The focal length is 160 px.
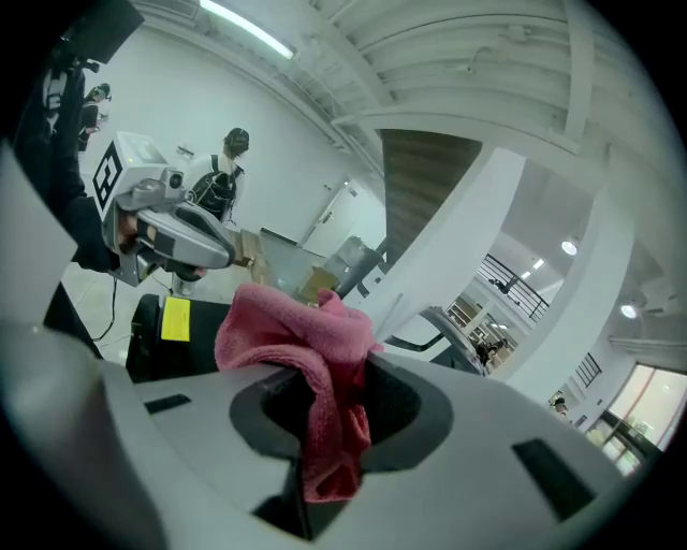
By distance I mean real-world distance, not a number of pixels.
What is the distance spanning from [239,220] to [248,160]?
1.152m

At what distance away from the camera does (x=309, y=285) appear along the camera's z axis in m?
2.246

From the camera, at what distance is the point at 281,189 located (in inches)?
113.91

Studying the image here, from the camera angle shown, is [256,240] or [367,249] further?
[256,240]

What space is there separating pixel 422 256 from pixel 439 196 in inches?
49.36

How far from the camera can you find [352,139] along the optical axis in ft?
7.376

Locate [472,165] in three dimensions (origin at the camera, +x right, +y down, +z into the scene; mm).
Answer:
(991, -802, 892)

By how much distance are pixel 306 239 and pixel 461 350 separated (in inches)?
143.37

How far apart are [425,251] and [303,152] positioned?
2950mm

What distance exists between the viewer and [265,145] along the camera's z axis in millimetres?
2236

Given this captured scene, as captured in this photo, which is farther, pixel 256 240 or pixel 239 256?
pixel 256 240

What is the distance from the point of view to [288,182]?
112.71 inches

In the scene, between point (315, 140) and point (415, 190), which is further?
point (315, 140)

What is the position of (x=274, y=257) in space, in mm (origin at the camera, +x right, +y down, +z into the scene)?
(-1244, -280, 2880)

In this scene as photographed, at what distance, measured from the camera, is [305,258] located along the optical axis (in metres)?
3.727

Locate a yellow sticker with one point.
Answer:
[175,320]

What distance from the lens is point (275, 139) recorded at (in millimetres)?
2244

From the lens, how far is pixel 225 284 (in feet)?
6.331
